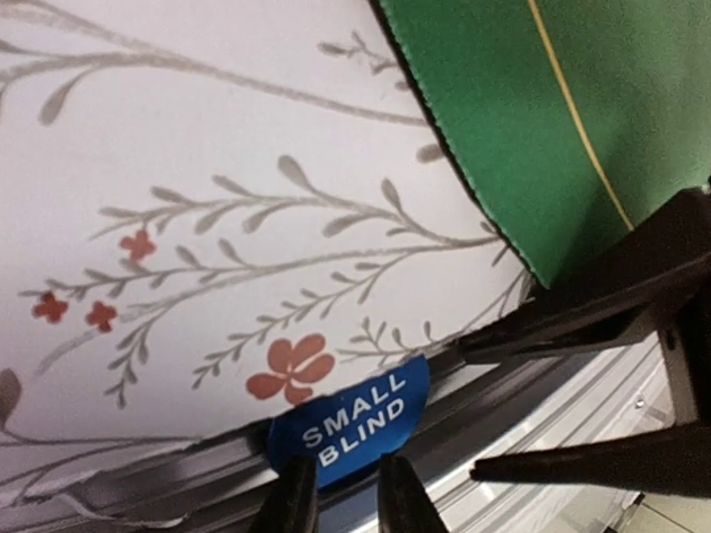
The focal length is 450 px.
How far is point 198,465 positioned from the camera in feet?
0.298

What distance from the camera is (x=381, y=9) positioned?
2.34 inches

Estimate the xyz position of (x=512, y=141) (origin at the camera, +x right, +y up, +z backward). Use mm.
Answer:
(31, 25, -83)

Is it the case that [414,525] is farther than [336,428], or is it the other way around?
[336,428]

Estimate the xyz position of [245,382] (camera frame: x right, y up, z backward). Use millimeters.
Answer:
(-17, -18, -67)

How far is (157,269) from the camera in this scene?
53 mm

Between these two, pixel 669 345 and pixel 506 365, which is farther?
pixel 506 365

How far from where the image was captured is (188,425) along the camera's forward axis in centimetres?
6.3

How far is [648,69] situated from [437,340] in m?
0.116

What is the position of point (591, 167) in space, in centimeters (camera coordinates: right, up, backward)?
(6.3, 2.6, -10.7)

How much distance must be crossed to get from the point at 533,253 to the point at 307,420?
0.064 m

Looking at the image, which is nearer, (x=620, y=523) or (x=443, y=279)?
(x=443, y=279)

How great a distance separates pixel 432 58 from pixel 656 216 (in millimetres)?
70

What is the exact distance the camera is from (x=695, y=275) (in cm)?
9.2

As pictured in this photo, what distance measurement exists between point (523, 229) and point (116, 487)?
0.345 feet

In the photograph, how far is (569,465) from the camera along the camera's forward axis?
0.288 feet

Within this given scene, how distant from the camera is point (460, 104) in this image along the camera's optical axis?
72 millimetres

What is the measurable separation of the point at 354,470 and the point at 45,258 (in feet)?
0.290

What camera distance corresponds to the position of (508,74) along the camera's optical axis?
7.6 cm

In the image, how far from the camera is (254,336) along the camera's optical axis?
2.58 inches

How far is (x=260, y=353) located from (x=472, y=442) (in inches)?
3.57

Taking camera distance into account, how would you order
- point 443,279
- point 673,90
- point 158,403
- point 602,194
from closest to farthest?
1. point 158,403
2. point 443,279
3. point 602,194
4. point 673,90

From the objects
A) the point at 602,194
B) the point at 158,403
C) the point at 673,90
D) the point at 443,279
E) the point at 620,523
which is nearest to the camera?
the point at 158,403
